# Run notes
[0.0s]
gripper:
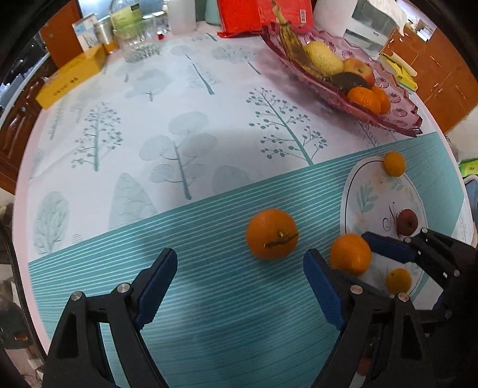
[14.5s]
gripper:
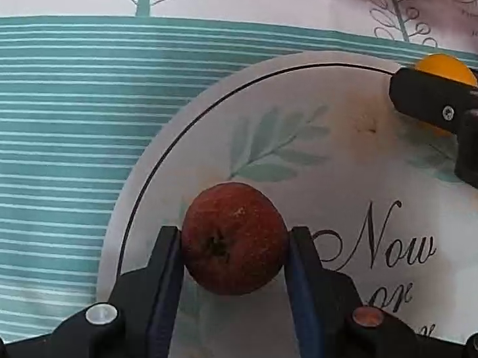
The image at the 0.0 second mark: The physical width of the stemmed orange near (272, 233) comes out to 4 cm.
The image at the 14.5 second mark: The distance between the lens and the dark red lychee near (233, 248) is 11 cm.
